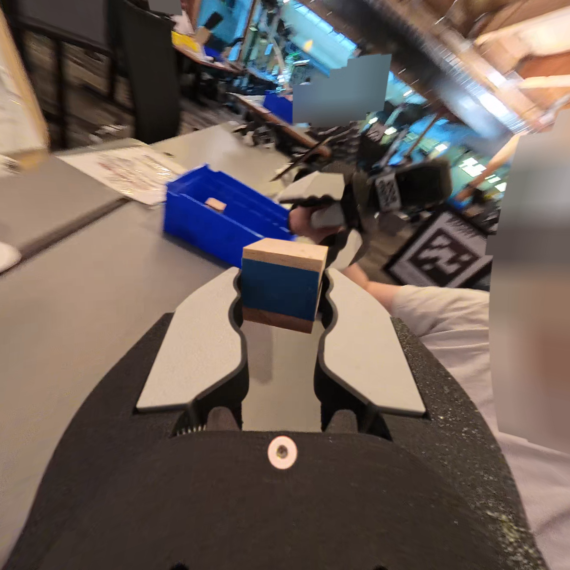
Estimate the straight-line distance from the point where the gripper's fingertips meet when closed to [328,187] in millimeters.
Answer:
142

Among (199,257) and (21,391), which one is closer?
(21,391)

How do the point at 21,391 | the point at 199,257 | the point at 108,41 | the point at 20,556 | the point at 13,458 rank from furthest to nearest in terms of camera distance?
1. the point at 108,41
2. the point at 199,257
3. the point at 21,391
4. the point at 13,458
5. the point at 20,556

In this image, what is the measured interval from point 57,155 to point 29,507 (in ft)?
2.010

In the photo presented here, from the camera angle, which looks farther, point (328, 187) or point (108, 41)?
point (108, 41)

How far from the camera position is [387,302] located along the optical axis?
0.498 meters

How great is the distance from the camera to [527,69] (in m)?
4.079

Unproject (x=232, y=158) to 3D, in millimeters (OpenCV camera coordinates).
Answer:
(-247, -590, 1120)

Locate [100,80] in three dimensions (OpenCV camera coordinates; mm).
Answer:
(-2231, -2474, 2886)

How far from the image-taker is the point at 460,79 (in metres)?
4.412

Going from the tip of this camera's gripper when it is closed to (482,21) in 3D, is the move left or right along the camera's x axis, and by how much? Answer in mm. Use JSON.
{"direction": "right", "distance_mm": 3222}

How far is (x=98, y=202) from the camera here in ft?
1.526

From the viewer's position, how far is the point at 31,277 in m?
0.311

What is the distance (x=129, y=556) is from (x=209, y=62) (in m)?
5.088

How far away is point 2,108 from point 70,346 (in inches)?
10.00

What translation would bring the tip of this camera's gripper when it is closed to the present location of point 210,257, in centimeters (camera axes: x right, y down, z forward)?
(-15.9, -5.0, 36.7)

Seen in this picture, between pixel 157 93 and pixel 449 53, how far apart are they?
5.641 m

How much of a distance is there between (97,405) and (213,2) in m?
6.609

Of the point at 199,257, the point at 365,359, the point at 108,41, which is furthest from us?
the point at 108,41

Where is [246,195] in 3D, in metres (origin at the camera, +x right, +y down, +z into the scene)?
(-0.100, -0.235, 0.627)

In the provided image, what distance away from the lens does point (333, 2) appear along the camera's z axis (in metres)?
4.215

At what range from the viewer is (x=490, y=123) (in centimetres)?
477.6

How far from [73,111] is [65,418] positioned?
2996 millimetres

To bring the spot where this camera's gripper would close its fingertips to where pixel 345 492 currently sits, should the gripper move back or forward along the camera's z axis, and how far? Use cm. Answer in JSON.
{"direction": "back", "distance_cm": 10.0}

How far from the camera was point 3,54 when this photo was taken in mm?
236

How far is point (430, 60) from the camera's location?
4.395m

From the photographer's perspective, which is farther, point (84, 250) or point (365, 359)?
point (84, 250)
